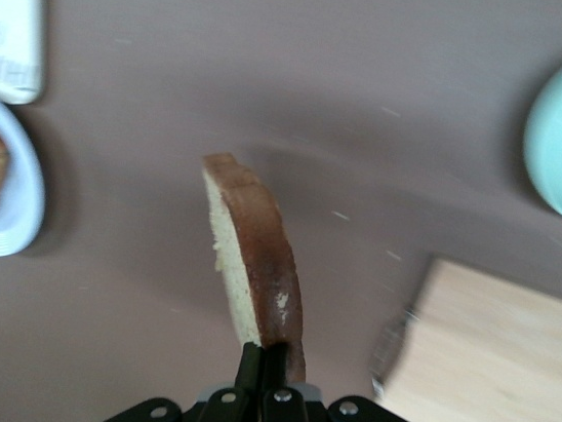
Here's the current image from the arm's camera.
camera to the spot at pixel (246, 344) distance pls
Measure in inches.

approximately 6.2 in

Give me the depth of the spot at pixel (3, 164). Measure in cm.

approximately 49.8 cm

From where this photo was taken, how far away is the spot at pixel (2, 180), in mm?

approximately 515 mm

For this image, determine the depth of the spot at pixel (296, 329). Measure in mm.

approximately 152 mm

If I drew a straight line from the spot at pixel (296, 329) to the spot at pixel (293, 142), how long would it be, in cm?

approximately 26.3 cm

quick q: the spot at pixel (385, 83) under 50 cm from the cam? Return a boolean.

true

